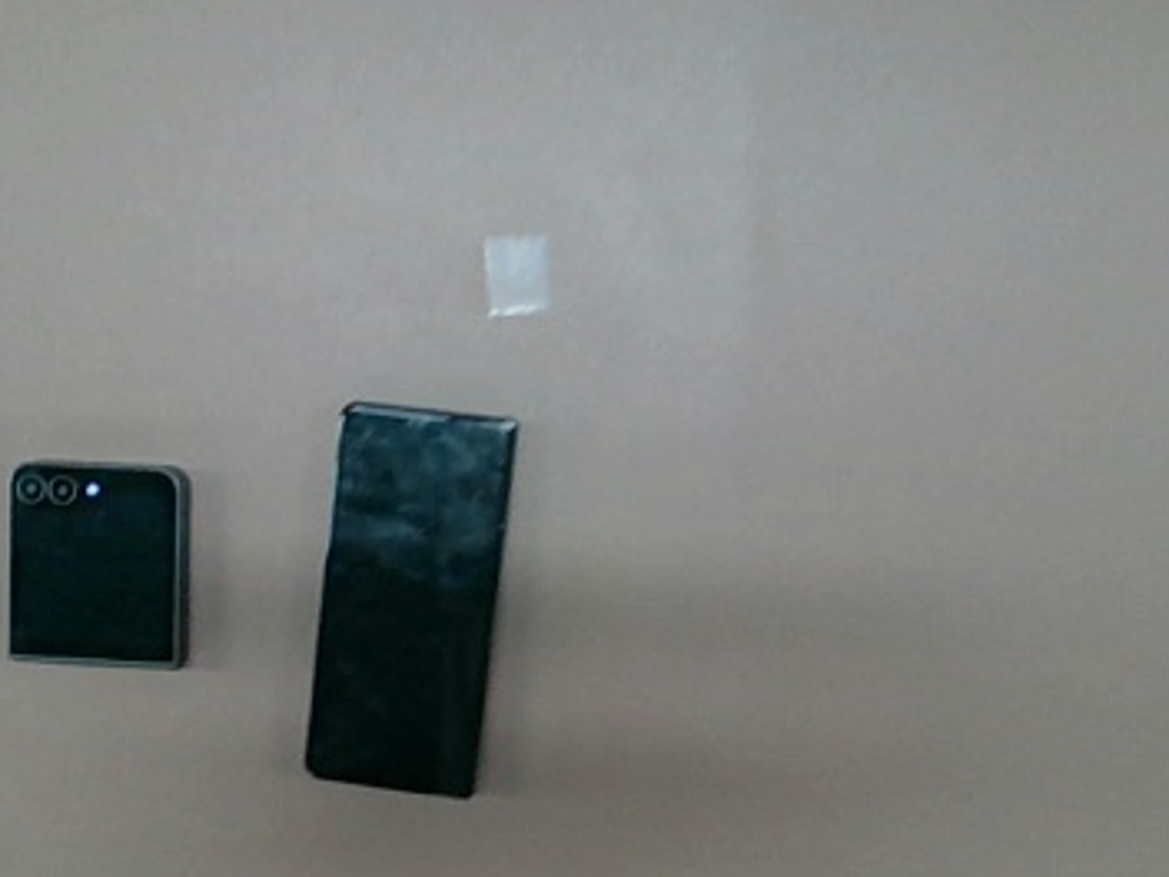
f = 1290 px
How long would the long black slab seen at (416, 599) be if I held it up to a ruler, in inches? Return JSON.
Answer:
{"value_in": 6.2}
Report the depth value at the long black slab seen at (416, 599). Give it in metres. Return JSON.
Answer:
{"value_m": 0.525}
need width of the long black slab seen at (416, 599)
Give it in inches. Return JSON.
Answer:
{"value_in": 2.8}
